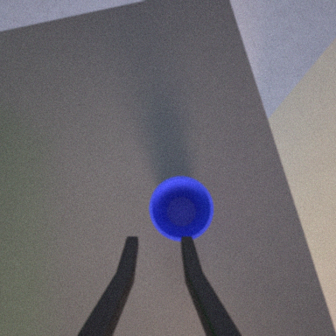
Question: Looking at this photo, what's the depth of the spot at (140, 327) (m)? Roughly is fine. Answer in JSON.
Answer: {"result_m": 0.25}

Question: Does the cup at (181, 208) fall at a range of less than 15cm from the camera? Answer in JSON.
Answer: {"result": false}

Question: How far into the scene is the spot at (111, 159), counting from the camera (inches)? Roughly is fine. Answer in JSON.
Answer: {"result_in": 12}

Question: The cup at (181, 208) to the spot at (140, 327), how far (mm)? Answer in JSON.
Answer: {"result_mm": 155}

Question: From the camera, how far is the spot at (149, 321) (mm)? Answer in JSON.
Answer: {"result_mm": 253}

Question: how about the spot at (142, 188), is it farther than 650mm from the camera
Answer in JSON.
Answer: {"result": false}

